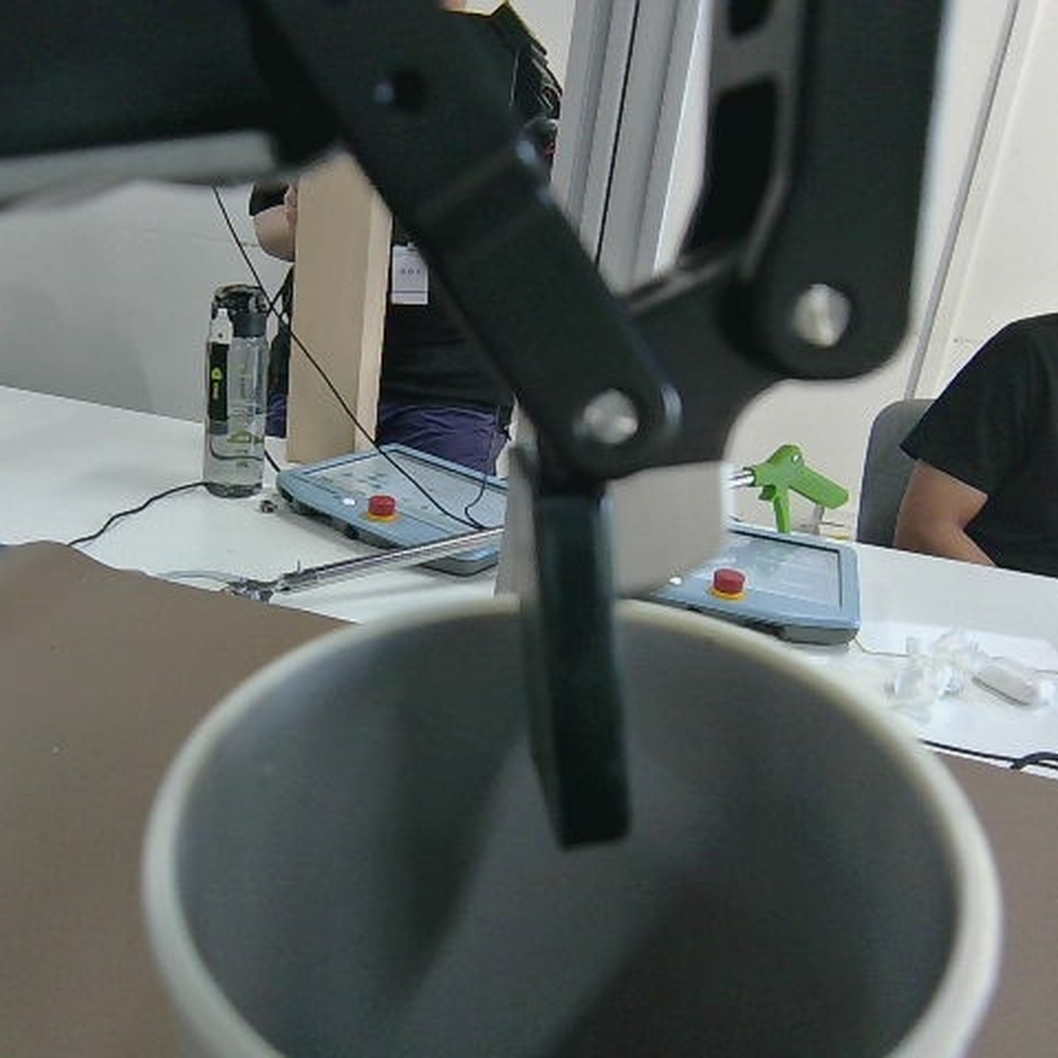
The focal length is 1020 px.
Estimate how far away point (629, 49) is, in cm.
50.0
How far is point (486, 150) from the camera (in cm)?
8.4
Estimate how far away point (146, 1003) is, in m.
0.374
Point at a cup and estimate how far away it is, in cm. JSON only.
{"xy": [362, 887], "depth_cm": 13.9}
